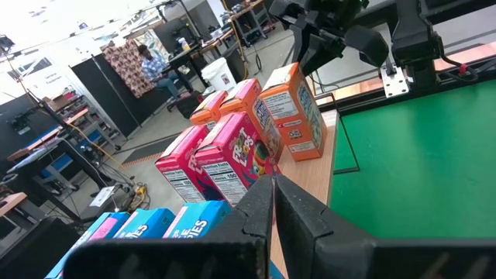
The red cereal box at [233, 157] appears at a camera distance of 26 cm.
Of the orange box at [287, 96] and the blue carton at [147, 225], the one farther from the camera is the orange box.
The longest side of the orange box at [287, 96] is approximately 14 cm.
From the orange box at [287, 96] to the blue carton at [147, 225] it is 21 cm.
